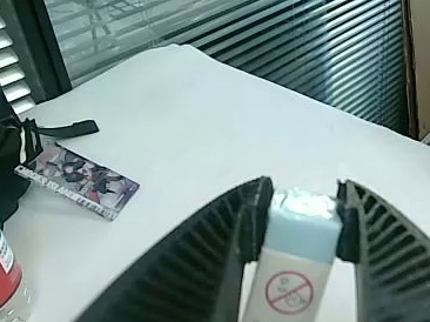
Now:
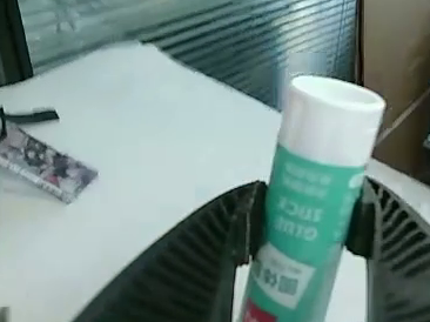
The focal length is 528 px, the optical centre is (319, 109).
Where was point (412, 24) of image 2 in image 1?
out of view
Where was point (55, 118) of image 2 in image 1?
[95, 130]
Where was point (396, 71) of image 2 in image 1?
out of view
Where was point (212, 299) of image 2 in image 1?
on the gripper
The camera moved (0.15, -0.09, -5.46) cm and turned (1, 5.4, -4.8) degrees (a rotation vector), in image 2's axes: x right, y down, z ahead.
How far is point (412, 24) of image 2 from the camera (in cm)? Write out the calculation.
Match in image 1: out of view, so can't triangulate
Estimated depth ≈ 135.5 cm
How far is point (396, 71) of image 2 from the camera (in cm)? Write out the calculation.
Match in image 1: out of view, so can't triangulate
Estimated depth ≈ 134.2 cm
